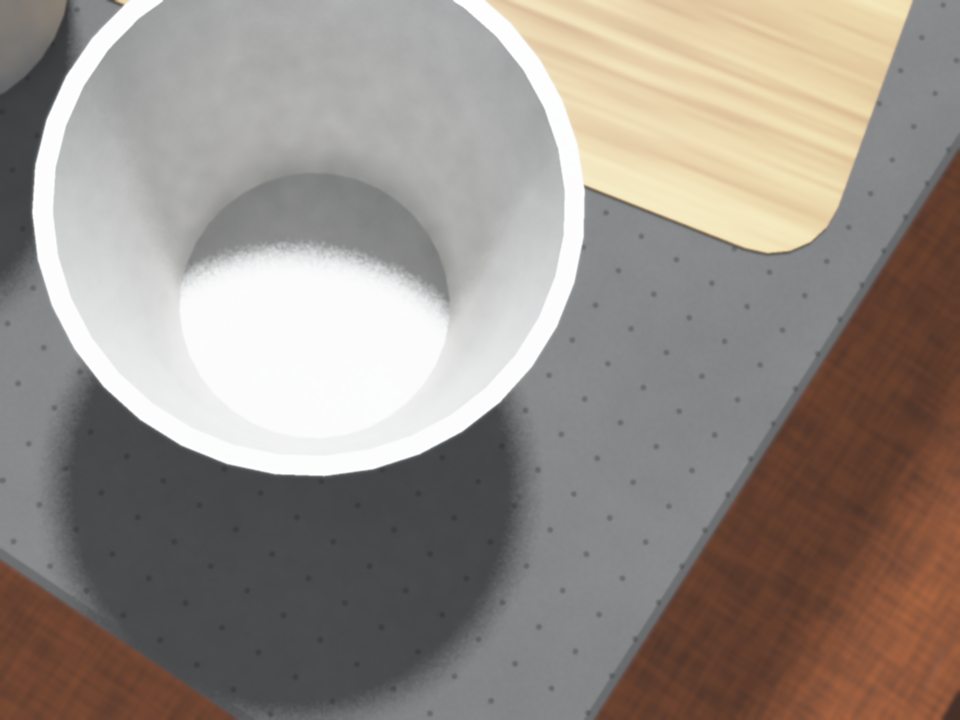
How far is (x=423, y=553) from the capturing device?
16.45 inches

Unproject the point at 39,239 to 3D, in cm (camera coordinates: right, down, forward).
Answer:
(-7.0, -1.9, 32.0)

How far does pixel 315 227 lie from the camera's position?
422 millimetres

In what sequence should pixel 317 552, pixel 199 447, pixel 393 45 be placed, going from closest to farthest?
1. pixel 199 447
2. pixel 393 45
3. pixel 317 552

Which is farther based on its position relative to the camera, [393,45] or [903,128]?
[903,128]

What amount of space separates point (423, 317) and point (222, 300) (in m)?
0.042

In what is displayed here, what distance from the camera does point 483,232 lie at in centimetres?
38.6

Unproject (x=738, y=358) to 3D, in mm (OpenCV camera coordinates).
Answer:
(55, 0, 429)

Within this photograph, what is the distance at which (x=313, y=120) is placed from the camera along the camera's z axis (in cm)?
39.6

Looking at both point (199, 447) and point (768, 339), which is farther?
point (768, 339)

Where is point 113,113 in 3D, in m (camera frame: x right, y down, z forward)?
(-0.062, -0.042, 0.342)

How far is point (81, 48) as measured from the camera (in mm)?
428

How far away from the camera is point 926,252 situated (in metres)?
1.347

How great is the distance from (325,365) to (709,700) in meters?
0.920

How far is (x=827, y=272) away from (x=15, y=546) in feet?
0.587

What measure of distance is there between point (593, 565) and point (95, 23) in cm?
15.5

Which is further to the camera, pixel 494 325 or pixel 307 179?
pixel 307 179

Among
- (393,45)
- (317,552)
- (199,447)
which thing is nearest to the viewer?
(199,447)

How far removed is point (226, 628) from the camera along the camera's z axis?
413mm

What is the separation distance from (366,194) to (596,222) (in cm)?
4.9

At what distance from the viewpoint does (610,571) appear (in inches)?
16.54

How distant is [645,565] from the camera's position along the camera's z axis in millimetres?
421

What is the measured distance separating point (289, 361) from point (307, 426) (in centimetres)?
1.4
